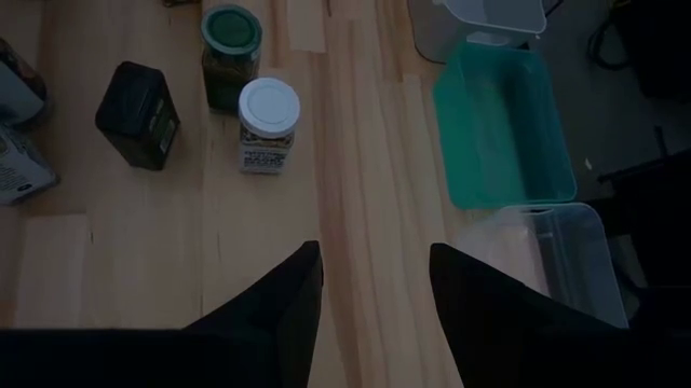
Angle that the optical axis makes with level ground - 67°
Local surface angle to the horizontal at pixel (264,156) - 89°
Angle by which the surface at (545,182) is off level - 89°
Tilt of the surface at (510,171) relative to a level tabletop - 5°
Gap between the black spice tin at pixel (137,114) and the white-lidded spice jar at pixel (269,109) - 5.7 cm
